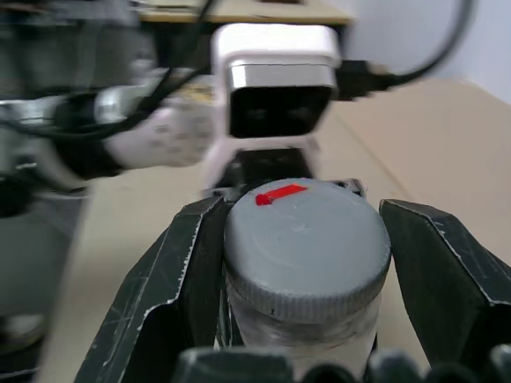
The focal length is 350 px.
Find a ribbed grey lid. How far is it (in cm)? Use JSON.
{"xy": [308, 254], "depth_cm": 8.8}
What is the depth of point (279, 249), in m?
0.089
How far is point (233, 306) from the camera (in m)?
0.097
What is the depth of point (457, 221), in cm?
7.6
